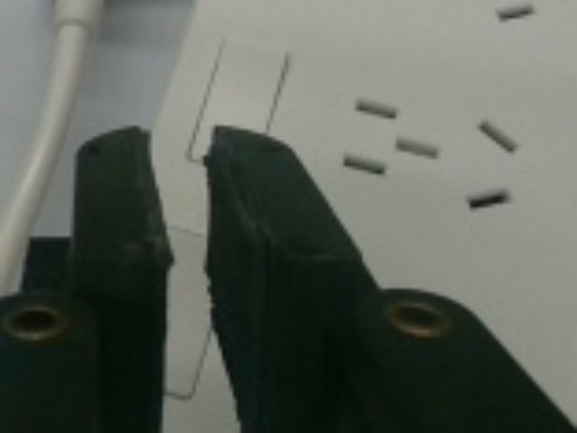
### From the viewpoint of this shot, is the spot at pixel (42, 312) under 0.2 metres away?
Yes.

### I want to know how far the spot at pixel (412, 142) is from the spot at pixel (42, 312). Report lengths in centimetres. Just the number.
10.9

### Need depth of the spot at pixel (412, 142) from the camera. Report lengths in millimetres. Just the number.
166

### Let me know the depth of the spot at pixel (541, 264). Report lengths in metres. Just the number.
0.160

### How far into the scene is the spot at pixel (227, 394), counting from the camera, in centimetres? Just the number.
14.3

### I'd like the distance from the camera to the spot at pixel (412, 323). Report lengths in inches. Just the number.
3.0

